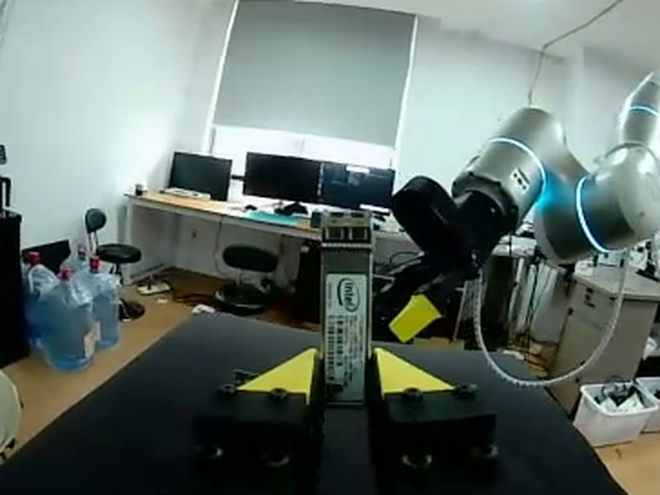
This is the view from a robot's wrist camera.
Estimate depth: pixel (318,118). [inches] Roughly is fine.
about 120 inches
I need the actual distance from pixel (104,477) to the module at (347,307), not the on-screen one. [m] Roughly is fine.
about 0.36 meters
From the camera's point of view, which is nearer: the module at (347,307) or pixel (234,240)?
the module at (347,307)
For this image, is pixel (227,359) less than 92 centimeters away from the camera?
yes
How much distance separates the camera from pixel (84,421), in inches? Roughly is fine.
about 14 inches
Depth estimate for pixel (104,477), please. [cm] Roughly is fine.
about 28 centimeters
